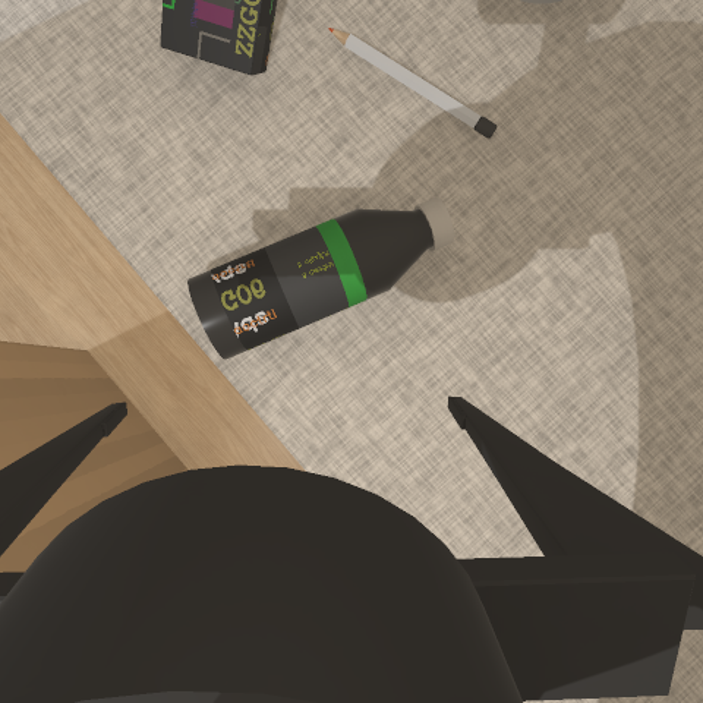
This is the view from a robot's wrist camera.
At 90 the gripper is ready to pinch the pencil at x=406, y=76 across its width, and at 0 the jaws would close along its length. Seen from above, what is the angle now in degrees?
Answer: Roughly 34 degrees
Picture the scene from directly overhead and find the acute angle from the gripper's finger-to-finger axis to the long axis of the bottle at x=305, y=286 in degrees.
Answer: Roughly 22 degrees
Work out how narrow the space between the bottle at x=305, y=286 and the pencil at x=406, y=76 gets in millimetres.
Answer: Roughly 68 mm
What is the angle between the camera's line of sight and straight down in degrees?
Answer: Roughly 4 degrees
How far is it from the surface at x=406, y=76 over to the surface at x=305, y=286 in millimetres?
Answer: Roughly 169 mm
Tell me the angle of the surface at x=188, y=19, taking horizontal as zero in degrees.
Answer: Roughly 36 degrees
